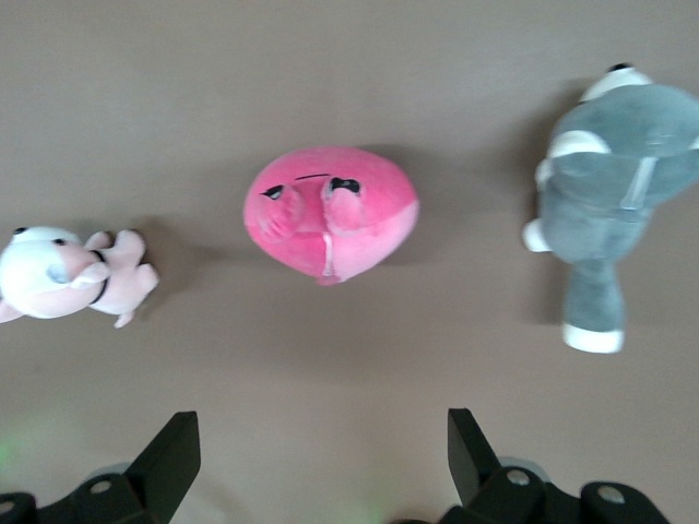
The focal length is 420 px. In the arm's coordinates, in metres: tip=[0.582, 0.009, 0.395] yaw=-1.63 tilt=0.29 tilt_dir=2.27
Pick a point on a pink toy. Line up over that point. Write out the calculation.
Pink toy: at (329, 210)
Going straight down, the gripper lands at: (398, 235)
Error right in the image ≈ -0.051 m
Error up in the image ≈ 0.040 m
Image right, in the arm's axes = (cos(yaw), sin(yaw)) = (cos(-1.63), sin(-1.63)) = (-0.059, -0.998)
Image up, in the arm's axes = (-sin(yaw), cos(yaw)) = (0.998, -0.059)
Move = error right × image right + error up × image up = -0.051 × (-0.059, -0.998) + 0.040 × (0.998, -0.059) = (0.043, 0.049) m
New position = tip + move = (0.582, 0.009) + (0.043, 0.049) = (0.625, 0.058) m
Distance to move = √(0.043² + 0.049²) = 0.065 m
Lined up before moving (within 0.02 m)? 0.065 ≥ 0.02, so no
